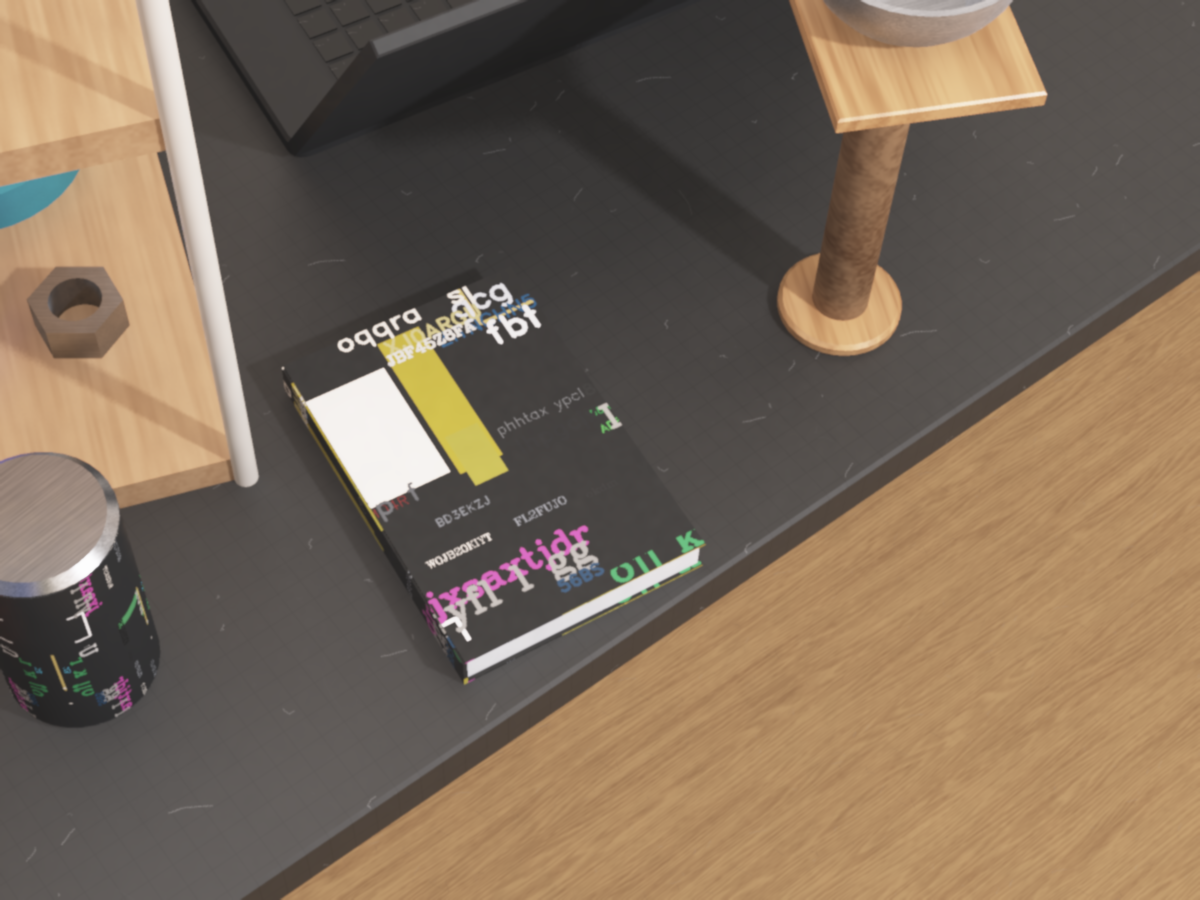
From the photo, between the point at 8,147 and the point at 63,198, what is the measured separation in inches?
11.23

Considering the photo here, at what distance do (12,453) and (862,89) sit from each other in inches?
16.31

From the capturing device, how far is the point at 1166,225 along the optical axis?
3.526 feet

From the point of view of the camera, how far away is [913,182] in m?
1.085

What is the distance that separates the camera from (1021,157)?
3.597ft

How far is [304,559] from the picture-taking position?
0.951m

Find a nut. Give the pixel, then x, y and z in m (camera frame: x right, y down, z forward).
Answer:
[75, 293], at (-0.247, -0.074, 0.995)

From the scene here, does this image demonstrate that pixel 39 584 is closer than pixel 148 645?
Yes

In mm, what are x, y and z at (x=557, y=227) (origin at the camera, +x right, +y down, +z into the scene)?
(-21, -112, 1061)

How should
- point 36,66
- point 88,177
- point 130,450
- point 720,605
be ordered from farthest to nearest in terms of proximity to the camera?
point 720,605, point 88,177, point 130,450, point 36,66

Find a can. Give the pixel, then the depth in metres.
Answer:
(70,595), 0.811 metres

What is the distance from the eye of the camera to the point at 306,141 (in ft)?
3.398

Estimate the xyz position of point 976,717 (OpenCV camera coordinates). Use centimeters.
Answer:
(33.9, 24.1, 190.3)

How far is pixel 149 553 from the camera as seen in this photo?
0.950m

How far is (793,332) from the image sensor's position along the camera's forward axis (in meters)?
1.024

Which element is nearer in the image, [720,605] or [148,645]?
[148,645]

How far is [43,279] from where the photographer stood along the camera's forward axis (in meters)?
1.010

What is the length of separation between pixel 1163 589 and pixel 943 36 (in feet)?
4.136

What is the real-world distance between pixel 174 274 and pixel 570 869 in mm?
929
